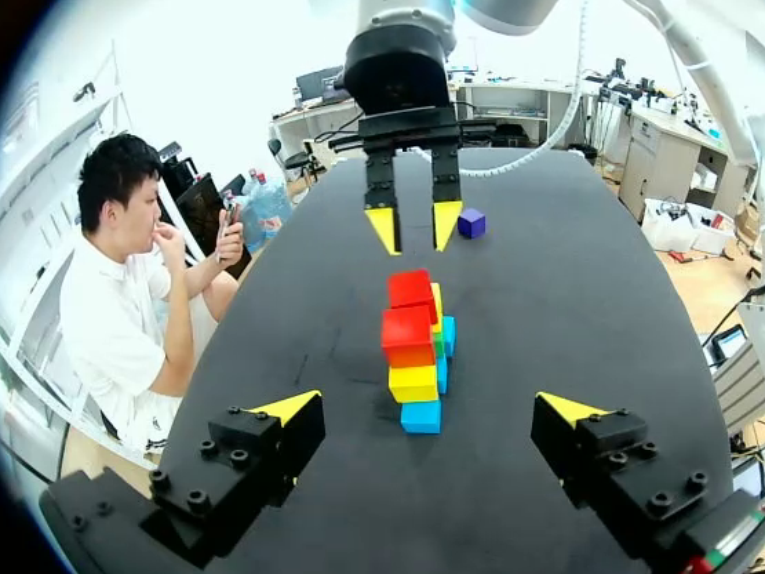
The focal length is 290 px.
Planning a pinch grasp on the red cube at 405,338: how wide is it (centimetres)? around 3.1 cm
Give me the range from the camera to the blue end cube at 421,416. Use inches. around 8.8 in
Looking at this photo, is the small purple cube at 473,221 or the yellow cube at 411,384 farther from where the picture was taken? the small purple cube
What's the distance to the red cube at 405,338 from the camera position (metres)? around 0.177 m
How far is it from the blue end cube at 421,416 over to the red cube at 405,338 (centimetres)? around 8.8 cm
